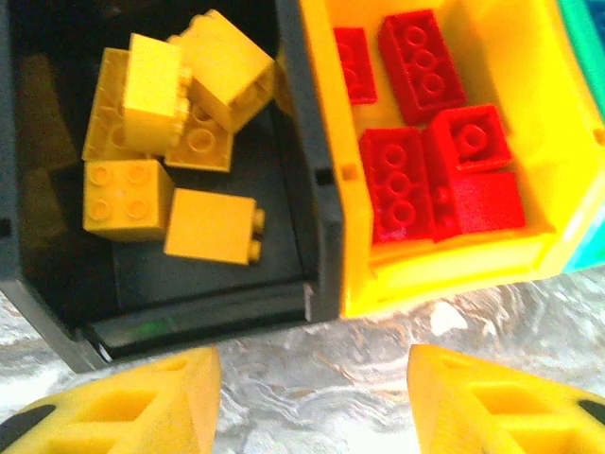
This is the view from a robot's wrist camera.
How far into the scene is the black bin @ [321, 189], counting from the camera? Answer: 13.9 cm
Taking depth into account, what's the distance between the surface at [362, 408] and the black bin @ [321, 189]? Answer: 13.1 cm
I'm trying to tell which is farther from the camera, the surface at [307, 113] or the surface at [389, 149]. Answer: the surface at [389, 149]
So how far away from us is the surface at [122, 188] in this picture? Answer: 16.6 cm
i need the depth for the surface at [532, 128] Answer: 18.6 cm
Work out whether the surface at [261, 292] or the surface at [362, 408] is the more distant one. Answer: the surface at [362, 408]
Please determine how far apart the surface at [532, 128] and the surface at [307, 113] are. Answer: 12.2 cm
